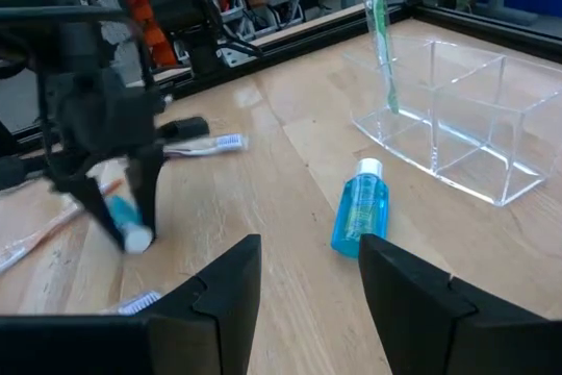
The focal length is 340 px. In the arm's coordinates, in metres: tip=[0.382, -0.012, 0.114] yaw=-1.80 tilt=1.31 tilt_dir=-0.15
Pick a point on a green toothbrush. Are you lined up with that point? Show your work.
Green toothbrush: pixel (381, 47)
Spot straight below the gripper: below the image
Gap right in the image ≈ 0.087 m
Gap up in the image ≈ 0.273 m
Image right, in the arm's axes = (cos(yaw), sin(yaw)) = (cos(-1.80), sin(-1.80)) = (-0.227, -0.974)
Image up, in the arm's axes = (-sin(yaw), cos(yaw)) = (0.974, -0.227)
Move = gap right · image right + gap up · image up = 0.087 · (-0.227, -0.974) + 0.273 · (0.974, -0.227) = (0.246, -0.147) m
Target = tip + move = (0.382, -0.012) + (0.246, -0.147) = (0.628, -0.159) m
Length of the move = √(0.246² + (-0.147)²) = 0.287 m
Lined up (within 0.02 m)? 0.287 ≥ 0.02, so no
